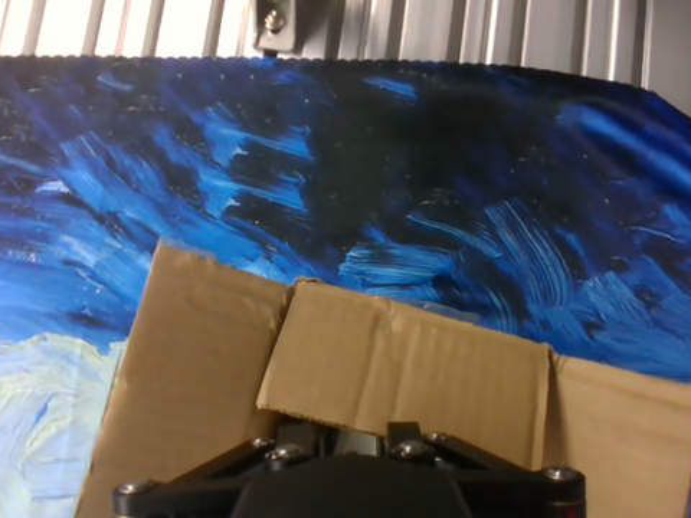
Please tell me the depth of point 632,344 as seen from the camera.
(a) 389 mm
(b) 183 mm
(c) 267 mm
(a) 389 mm
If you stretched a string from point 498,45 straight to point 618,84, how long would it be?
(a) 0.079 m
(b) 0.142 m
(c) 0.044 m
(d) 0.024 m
(a) 0.079 m
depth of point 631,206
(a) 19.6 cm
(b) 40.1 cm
(b) 40.1 cm
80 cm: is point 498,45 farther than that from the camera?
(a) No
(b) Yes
(a) No
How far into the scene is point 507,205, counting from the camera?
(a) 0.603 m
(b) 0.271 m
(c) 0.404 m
(c) 0.404 m
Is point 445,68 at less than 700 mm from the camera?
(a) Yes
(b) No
(a) Yes
